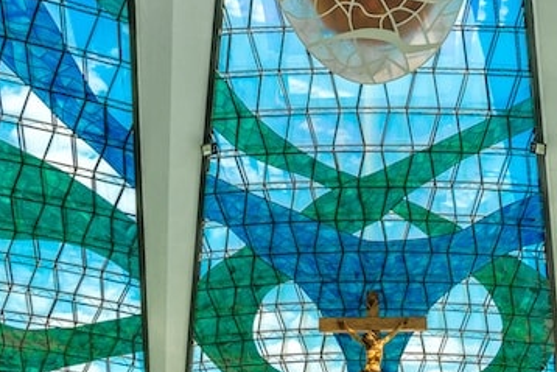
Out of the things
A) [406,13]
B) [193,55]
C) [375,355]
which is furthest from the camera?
[193,55]

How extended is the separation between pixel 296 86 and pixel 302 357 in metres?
11.3

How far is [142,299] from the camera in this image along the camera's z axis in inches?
1232

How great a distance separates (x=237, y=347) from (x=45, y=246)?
748 cm

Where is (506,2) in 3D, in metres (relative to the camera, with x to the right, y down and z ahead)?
(5.79, -4.68, 24.47)

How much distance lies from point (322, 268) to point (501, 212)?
6.26 metres

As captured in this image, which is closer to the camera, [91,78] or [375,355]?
[375,355]

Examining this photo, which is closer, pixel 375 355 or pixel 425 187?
pixel 375 355

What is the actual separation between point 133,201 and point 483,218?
10637mm

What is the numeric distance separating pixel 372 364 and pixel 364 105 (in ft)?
28.7

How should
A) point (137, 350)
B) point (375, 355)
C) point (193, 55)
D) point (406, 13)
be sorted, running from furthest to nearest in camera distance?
point (137, 350)
point (193, 55)
point (375, 355)
point (406, 13)

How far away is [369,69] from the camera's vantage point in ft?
41.4

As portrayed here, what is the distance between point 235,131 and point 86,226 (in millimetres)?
5720

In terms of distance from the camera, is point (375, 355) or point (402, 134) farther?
point (402, 134)

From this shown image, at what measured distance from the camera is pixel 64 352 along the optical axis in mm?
33488

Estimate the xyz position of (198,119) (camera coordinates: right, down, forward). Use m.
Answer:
(-2.19, -1.84, 27.09)

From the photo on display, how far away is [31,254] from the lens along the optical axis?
31.1 metres

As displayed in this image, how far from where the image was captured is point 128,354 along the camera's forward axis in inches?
1306

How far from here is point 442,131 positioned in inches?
1097

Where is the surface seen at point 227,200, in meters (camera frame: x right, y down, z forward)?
(-1.52, 0.42, 29.89)

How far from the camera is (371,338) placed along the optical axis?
69.5 feet

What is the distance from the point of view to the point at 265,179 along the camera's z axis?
29.5 meters

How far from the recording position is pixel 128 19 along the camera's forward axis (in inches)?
989
